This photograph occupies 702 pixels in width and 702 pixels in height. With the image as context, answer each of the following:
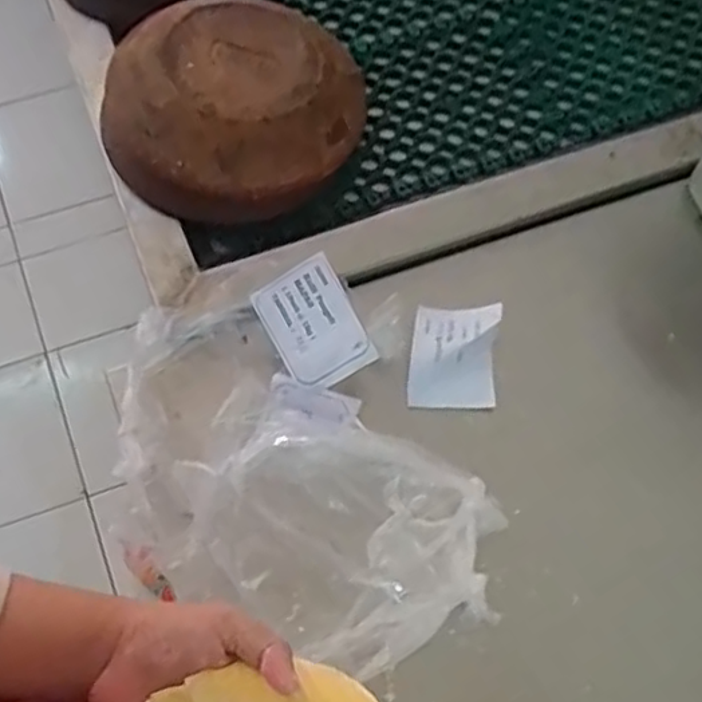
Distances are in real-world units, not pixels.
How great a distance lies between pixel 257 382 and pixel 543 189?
277mm

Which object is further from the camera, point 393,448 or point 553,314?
point 553,314

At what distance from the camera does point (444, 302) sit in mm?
615

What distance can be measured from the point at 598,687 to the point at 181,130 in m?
0.482

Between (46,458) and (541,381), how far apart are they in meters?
1.036

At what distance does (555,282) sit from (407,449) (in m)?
0.202

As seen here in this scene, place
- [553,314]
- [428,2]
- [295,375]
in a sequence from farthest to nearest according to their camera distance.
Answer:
[428,2] > [553,314] > [295,375]

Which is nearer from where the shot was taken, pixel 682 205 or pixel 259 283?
pixel 259 283

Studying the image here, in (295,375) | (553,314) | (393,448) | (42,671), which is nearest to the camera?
(42,671)

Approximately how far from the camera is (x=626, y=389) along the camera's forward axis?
2.024 feet

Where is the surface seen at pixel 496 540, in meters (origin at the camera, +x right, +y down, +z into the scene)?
(0.100, 0.132, 0.557)

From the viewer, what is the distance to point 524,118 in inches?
27.67

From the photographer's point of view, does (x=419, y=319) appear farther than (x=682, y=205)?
No

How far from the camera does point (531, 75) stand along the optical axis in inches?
28.42

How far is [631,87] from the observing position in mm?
723

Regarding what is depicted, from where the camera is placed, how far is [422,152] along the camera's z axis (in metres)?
0.684

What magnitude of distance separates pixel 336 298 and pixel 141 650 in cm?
27.4

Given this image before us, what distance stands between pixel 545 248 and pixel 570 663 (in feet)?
1.013

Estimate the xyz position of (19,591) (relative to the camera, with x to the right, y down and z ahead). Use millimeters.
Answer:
(-179, 130, 411)

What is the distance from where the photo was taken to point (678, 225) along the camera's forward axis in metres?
0.660

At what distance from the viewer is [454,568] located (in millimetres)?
501

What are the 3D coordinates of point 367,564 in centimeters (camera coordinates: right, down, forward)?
(1.0, 12.8, 47.0)

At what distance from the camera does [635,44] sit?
0.745 m
